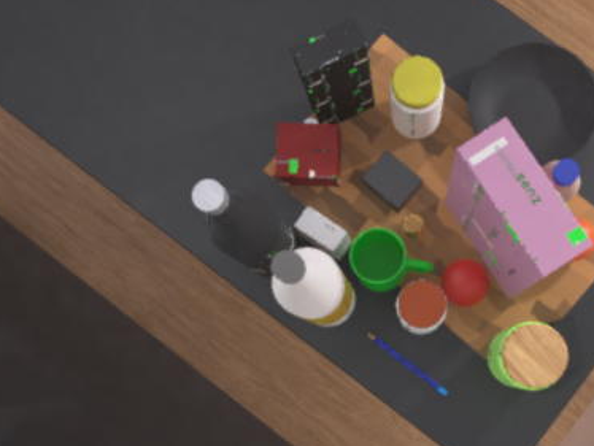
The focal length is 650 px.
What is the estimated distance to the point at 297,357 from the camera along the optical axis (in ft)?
5.53

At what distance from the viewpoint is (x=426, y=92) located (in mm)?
816

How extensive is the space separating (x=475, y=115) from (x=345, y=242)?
25.1cm

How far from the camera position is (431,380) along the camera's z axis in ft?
2.77

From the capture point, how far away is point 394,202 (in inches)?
34.55

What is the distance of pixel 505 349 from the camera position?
0.72 metres

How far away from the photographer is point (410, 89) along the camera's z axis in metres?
0.82

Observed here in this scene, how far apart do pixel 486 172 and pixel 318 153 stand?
286 millimetres

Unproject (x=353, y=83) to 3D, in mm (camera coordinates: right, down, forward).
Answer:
(75, -173, 851)

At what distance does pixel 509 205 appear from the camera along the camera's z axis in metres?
0.66

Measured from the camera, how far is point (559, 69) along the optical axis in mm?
897

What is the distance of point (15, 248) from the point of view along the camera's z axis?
5.458 feet

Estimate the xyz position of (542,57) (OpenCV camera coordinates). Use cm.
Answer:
(34.0, -22.8, 90.1)

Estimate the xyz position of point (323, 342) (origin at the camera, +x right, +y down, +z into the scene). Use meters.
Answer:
(0.037, 0.163, 0.887)
